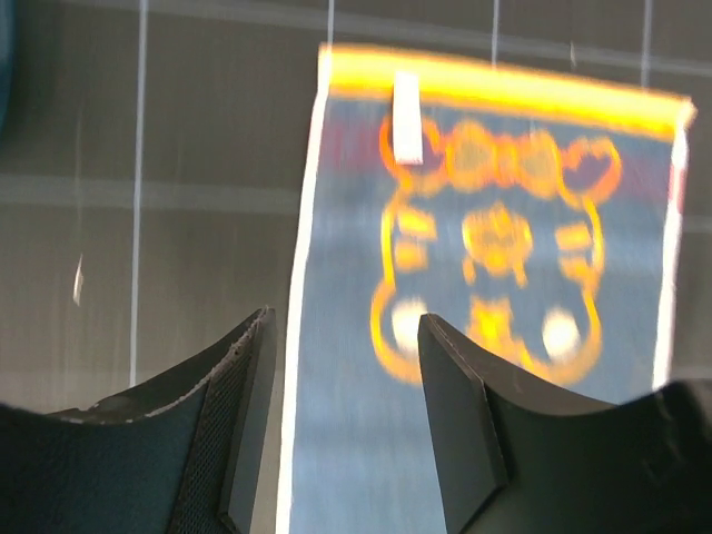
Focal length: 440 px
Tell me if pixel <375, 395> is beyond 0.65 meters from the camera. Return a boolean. false
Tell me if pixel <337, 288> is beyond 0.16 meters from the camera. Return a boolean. true
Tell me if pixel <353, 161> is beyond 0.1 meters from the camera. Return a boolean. true
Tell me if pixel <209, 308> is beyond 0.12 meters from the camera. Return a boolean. true
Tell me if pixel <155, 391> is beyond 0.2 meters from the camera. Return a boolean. false
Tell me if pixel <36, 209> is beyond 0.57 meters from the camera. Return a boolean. false
